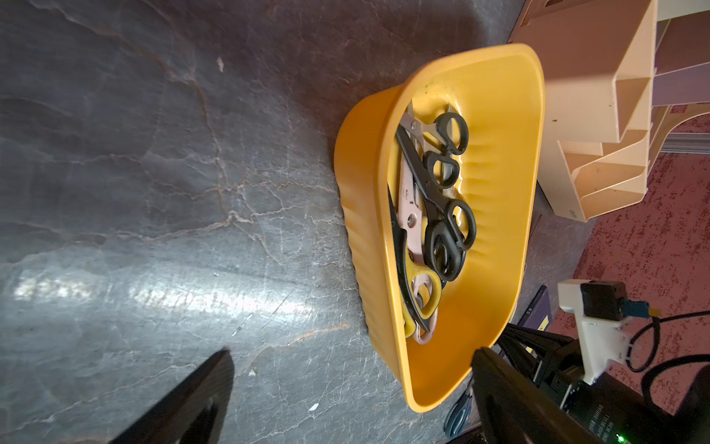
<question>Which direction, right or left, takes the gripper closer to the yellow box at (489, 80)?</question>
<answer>Right.</answer>
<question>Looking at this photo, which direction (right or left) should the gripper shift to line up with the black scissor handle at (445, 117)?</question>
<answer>Right.</answer>
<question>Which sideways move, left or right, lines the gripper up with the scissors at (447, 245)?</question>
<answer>Right.</answer>
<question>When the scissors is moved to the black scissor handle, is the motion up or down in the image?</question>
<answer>Up.</answer>
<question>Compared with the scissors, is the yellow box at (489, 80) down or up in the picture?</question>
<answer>Up.</answer>
